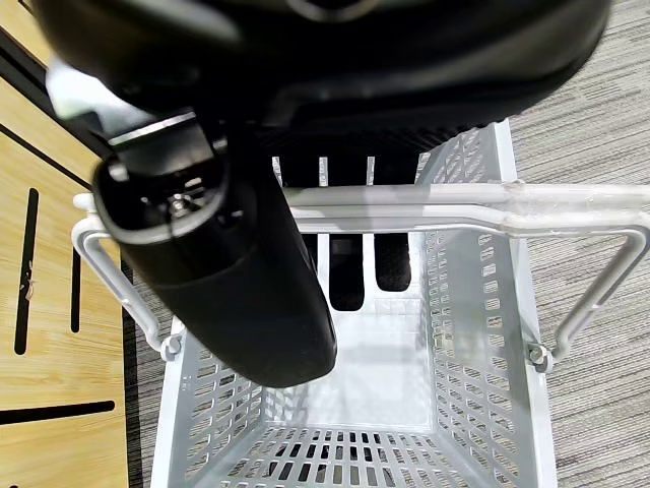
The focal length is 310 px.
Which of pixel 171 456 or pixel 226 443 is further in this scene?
pixel 226 443

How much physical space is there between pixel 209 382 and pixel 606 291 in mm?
261

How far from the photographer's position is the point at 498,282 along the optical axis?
0.731 feet

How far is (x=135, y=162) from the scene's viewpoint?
0.055m

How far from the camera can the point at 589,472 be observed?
47.9 cm

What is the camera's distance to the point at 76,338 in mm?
509

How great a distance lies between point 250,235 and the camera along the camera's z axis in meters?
0.061

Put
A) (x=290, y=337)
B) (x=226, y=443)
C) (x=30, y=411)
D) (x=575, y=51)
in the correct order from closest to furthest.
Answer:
(x=575, y=51) < (x=290, y=337) < (x=226, y=443) < (x=30, y=411)

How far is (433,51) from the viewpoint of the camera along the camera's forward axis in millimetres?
45

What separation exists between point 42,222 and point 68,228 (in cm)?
4.8

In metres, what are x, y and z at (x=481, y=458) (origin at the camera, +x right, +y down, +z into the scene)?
(0.140, 0.180, 0.269)

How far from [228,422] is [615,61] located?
109.6 cm

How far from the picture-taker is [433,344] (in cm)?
39.9

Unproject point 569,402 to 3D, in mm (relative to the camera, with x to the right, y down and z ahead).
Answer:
(419, 253, 517)

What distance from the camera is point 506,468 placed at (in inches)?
8.87

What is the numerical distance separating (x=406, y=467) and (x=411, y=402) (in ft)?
0.327

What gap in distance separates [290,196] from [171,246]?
0.048 m

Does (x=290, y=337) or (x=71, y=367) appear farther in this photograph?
(x=71, y=367)

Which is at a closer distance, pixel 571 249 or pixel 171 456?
pixel 171 456

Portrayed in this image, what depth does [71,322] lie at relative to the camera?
1.675 feet

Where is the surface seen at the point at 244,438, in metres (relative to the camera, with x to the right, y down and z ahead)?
(-0.077, 0.179, 0.296)

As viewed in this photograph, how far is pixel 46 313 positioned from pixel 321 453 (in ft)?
1.547

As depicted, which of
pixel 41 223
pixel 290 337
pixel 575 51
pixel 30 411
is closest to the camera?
pixel 575 51
